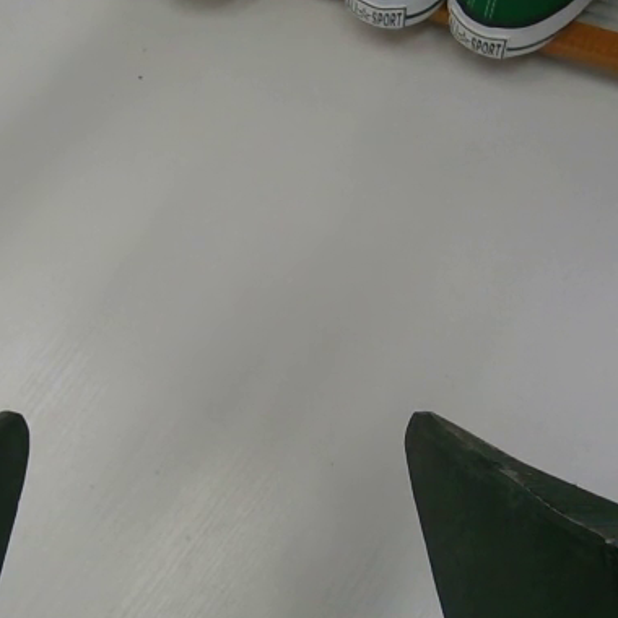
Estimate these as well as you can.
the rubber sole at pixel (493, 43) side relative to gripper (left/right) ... right
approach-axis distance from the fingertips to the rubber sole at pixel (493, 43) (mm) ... 276
